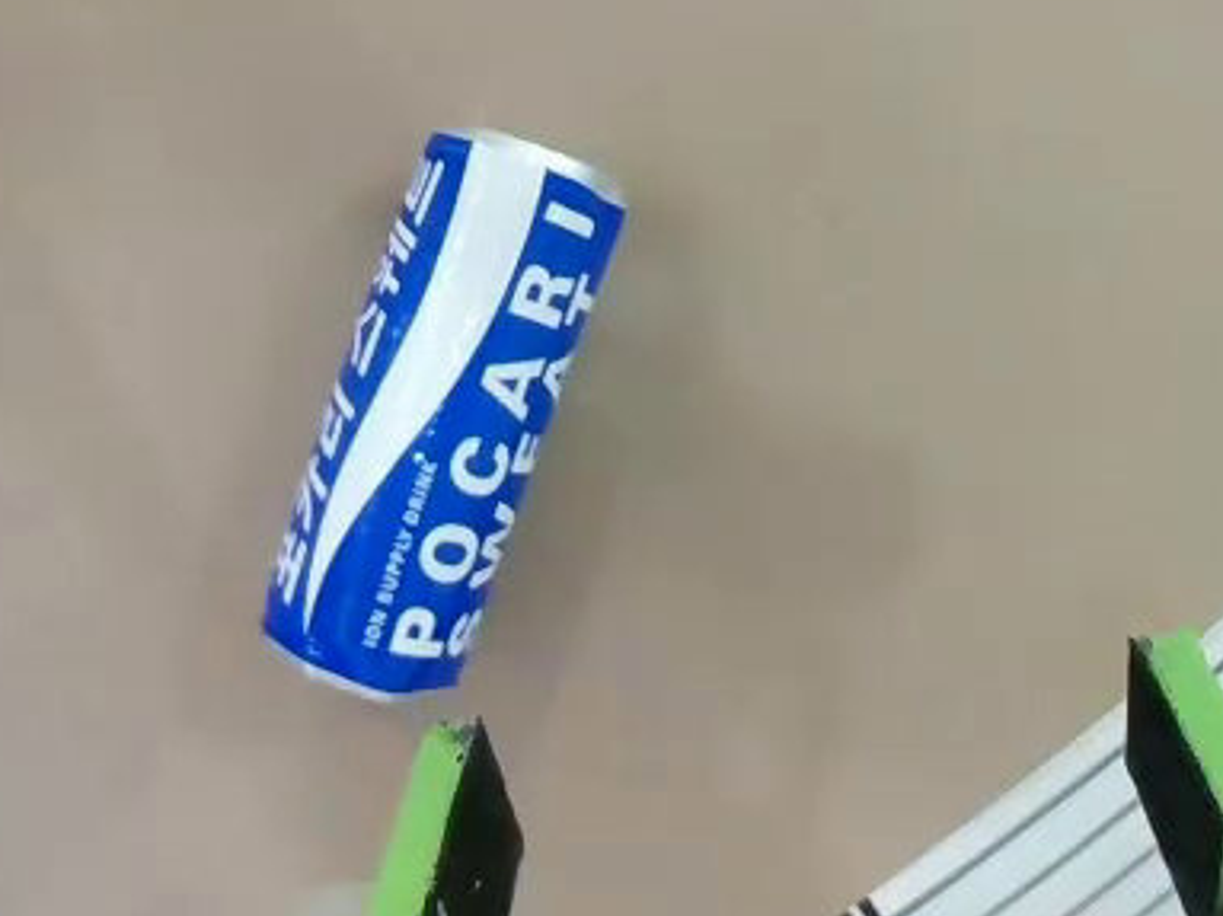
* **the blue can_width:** 5 centimetres.
